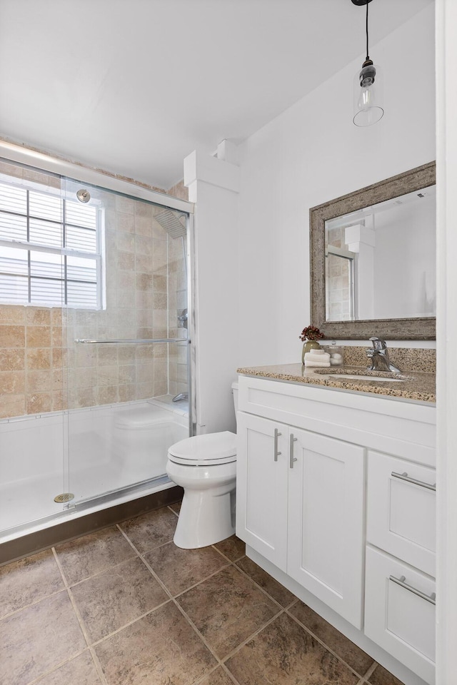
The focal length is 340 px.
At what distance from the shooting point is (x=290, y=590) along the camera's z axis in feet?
4.72

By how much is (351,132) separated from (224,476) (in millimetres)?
1906

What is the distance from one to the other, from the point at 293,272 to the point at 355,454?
129cm

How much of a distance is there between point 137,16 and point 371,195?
4.47ft

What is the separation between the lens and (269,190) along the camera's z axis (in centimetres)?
230

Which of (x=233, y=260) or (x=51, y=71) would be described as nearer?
(x=51, y=71)

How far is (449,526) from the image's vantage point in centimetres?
52

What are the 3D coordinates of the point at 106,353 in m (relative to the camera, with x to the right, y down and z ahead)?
(-0.72, 0.06, 2.00)

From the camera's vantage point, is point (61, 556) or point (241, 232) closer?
point (61, 556)

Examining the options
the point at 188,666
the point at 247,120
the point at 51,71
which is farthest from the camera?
the point at 247,120

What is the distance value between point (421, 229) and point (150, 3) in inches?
61.1

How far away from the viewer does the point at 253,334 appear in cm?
243

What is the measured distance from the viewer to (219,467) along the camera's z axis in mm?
1720

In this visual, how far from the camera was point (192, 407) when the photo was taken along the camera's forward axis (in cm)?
238

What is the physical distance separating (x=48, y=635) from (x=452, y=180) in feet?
5.87

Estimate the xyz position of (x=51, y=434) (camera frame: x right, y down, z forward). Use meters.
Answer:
(-1.28, 0.66, 2.46)

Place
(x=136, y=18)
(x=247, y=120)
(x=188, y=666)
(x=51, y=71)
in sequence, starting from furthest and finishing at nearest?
(x=247, y=120)
(x=51, y=71)
(x=136, y=18)
(x=188, y=666)

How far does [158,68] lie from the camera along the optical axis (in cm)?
184

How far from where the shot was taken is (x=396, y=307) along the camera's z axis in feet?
5.34

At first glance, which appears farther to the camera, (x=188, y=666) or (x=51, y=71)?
(x=51, y=71)

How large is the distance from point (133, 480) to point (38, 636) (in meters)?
0.91

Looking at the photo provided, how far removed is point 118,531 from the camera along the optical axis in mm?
1873

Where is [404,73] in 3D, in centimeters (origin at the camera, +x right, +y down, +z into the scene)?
(81, -124, 158)
